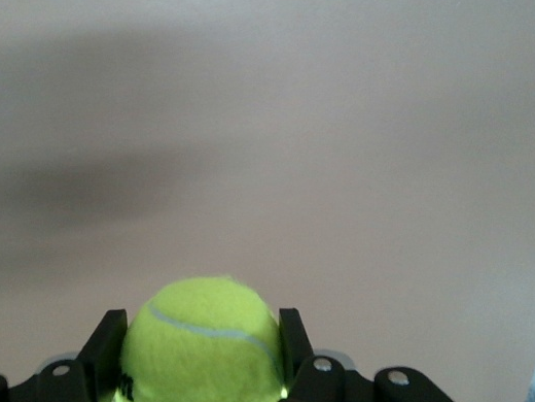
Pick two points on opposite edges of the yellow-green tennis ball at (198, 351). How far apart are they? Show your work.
Actual size ≈ 5.4 cm
Endpoints: (121, 351), (280, 351)
Size in pixels = 280 − 121 = 159 px
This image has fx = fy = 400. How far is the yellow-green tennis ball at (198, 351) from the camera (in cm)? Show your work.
Depth = focal length × actual size ÷ size in pixels = 400 × 5.4 ÷ 159 = 13.6 cm
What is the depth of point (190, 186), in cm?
44.0
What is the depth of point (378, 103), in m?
0.434
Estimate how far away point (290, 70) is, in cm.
40.5
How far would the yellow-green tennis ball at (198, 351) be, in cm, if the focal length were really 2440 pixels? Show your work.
Depth = focal length × actual size ÷ size in pixels = 2440 × 5.4 ÷ 159 = 82.9 cm
